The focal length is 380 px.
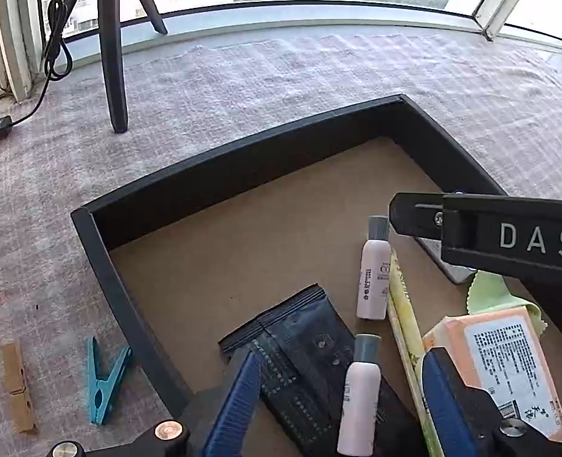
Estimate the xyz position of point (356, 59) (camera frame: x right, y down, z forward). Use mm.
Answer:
(93, -228, 458)

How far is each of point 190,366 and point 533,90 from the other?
756 millimetres

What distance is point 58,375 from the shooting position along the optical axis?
196 millimetres

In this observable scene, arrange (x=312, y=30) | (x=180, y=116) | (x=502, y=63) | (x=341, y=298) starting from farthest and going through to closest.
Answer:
(x=502, y=63)
(x=312, y=30)
(x=180, y=116)
(x=341, y=298)

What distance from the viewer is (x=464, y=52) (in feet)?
1.922

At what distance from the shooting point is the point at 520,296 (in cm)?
28.6

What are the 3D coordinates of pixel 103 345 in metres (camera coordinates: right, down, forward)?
(-0.117, 0.072, 0.213)

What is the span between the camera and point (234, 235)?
0.897 feet

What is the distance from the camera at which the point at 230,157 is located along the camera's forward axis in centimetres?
26.2

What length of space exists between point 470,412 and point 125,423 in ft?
0.648

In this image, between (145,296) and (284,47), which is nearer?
(145,296)

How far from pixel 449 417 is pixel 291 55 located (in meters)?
0.440

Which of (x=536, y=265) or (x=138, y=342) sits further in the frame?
(x=138, y=342)

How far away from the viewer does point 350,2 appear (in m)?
0.528

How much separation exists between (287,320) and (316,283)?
41 millimetres

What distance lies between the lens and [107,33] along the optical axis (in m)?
0.258

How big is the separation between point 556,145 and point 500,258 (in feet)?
1.914

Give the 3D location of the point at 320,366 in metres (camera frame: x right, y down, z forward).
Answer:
(0.023, 0.083, 0.215)

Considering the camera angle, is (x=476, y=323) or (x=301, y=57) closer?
(x=476, y=323)

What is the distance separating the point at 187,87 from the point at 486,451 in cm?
38.6

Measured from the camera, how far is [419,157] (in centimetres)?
35.1

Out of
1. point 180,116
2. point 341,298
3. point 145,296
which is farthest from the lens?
point 180,116

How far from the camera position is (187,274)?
25.0cm
